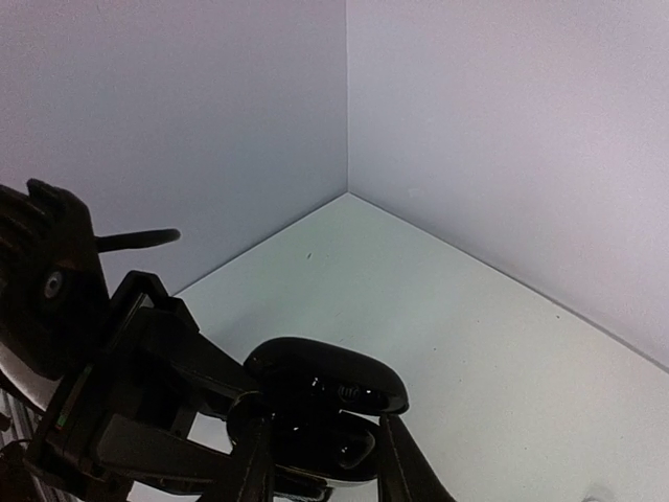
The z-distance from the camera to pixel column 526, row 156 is 0.461 m.
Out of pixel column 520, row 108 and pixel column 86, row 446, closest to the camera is pixel column 86, row 446.
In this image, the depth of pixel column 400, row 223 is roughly 0.685 m.
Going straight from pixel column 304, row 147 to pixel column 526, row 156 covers 0.377 m.
